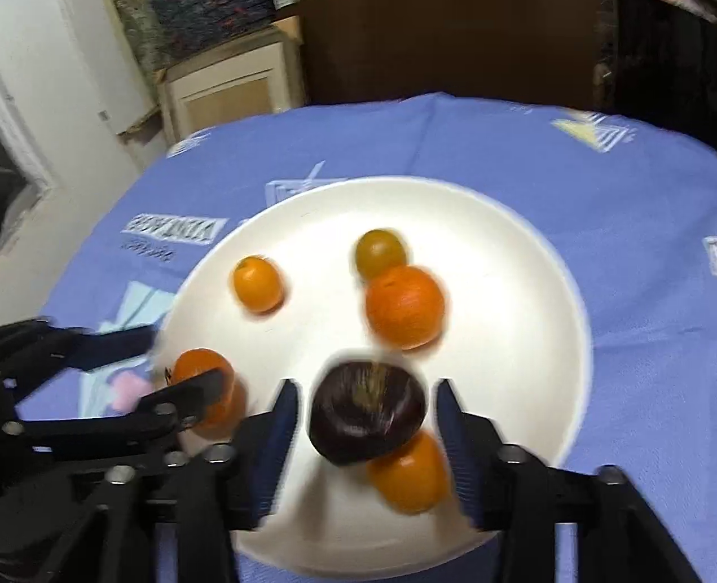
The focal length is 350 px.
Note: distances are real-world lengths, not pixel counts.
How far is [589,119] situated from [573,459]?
1.225 ft

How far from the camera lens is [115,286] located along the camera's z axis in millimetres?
304

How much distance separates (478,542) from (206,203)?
1.272ft

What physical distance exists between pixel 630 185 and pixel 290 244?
1.009 ft

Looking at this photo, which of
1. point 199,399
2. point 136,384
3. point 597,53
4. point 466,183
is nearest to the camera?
point 199,399

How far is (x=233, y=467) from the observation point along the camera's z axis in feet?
0.225

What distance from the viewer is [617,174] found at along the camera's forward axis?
248 mm

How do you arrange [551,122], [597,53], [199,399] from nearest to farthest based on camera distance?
[199,399], [551,122], [597,53]

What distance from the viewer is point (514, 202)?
25.3cm

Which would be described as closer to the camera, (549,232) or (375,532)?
(375,532)

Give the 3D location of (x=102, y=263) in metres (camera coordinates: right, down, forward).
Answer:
(-0.313, -0.036, 0.341)

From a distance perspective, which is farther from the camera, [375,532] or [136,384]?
[136,384]

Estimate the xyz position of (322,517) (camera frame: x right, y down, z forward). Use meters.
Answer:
(-0.018, 0.110, 0.144)

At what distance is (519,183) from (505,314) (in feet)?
0.463

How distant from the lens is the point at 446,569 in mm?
122

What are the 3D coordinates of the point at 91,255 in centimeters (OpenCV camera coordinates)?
(-35.9, -5.0, 36.3)

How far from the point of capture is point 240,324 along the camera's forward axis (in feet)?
0.756

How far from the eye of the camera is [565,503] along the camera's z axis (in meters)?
0.056

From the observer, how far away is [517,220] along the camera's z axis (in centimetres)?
19.9

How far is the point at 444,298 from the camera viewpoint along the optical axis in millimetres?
172

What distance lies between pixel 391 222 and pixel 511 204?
0.100 m

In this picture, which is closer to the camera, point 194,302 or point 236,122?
point 194,302

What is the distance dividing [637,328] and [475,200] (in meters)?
0.137
